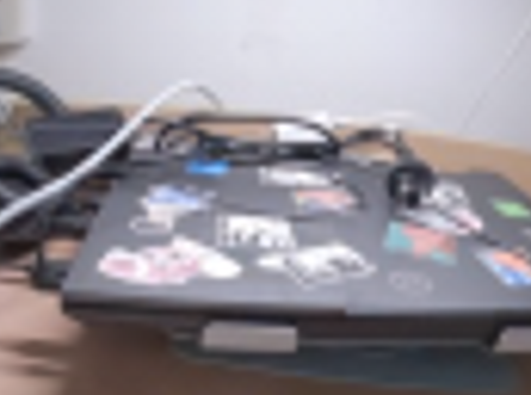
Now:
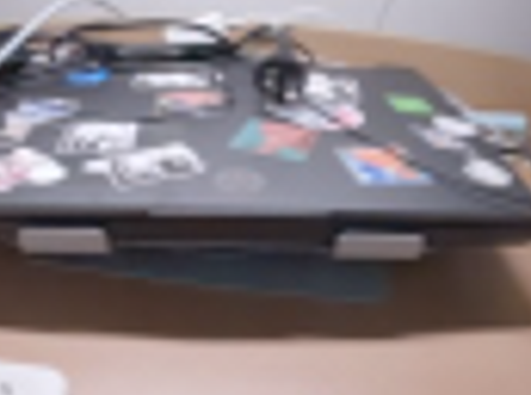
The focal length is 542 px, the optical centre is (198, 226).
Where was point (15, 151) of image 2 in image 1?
[172, 240]
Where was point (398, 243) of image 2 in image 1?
out of view
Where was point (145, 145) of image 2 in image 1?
[306, 243]
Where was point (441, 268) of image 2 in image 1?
out of view
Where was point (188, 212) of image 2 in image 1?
[378, 312]
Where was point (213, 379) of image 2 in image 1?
out of view
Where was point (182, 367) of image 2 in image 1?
out of view
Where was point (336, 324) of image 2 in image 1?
out of view
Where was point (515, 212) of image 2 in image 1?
out of view
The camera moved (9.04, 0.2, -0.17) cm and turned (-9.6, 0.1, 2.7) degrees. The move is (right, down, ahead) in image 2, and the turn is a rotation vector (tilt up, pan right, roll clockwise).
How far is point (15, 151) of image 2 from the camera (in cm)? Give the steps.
Match in image 1: (172, 240)
Lens distortion: too large to triangulate
Depth by eye: about 30.0 cm
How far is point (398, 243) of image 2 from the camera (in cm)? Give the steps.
Match in image 1: out of view, so can't triangulate
Depth by eye: about 25.1 cm
